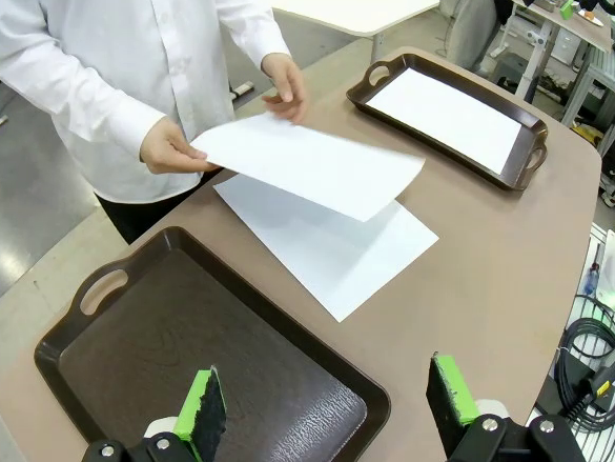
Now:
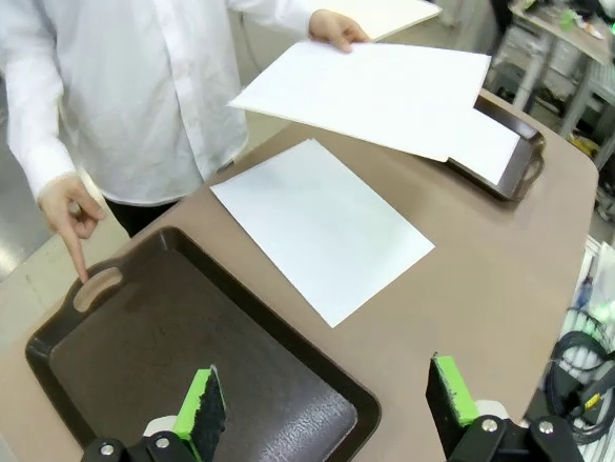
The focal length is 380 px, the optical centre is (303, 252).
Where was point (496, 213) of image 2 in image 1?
[500, 202]
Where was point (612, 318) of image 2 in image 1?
out of view
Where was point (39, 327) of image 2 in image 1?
[47, 332]
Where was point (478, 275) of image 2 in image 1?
[484, 265]
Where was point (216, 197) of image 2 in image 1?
[219, 196]
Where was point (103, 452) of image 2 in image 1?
[104, 453]
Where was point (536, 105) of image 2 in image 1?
[538, 94]
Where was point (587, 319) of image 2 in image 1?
[594, 306]
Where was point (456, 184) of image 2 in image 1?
[459, 175]
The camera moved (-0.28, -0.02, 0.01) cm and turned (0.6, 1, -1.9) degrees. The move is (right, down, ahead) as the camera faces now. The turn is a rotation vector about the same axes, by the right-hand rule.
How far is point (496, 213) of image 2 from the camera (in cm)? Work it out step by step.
In image 1: (500, 202)
Lens distortion: too large to triangulate
Depth ≈ 61.8 cm
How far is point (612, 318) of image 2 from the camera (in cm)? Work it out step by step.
In image 1: out of view, so can't triangulate
Depth ≈ 66.1 cm
